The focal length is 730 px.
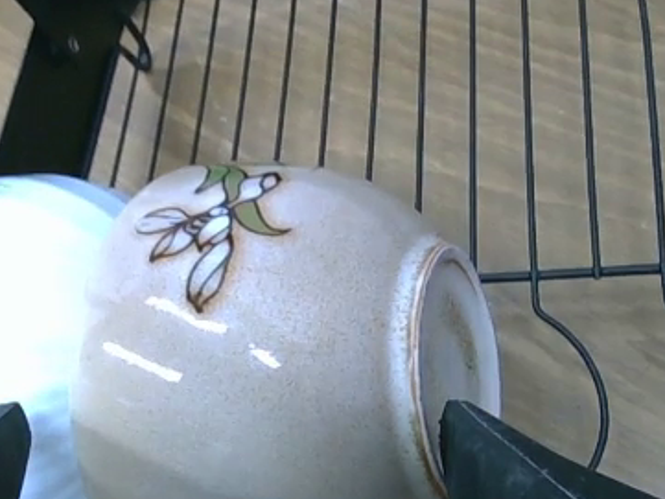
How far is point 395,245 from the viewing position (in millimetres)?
145

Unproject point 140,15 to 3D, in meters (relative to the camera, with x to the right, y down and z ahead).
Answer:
(-0.091, -0.110, 0.345)

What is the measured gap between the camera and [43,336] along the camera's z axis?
0.496 ft

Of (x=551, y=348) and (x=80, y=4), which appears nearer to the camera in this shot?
(x=551, y=348)

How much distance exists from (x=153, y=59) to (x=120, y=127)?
3.9cm

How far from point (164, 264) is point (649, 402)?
158mm

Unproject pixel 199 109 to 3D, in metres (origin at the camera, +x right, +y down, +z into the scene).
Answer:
(-0.060, -0.062, 0.325)

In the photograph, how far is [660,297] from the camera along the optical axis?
236 millimetres

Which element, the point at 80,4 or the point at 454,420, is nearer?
the point at 454,420

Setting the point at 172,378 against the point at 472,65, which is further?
the point at 472,65

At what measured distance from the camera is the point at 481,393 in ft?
0.536

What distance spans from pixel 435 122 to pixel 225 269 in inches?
6.73

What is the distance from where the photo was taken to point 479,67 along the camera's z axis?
0.294 metres

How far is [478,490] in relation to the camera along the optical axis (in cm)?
12.1

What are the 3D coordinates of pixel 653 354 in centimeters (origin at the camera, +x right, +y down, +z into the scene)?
(9.8, 3.3, 22.9)

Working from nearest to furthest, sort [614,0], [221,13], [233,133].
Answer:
[614,0] < [233,133] < [221,13]

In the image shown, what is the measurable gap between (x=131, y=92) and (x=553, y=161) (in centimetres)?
19.3

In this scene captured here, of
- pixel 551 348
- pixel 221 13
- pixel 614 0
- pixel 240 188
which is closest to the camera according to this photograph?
pixel 240 188

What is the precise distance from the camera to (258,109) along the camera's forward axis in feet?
1.041

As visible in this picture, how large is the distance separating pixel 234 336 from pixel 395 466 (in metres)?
0.038

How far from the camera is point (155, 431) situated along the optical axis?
0.129m

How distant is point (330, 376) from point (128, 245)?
50mm

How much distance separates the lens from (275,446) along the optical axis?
0.127 metres
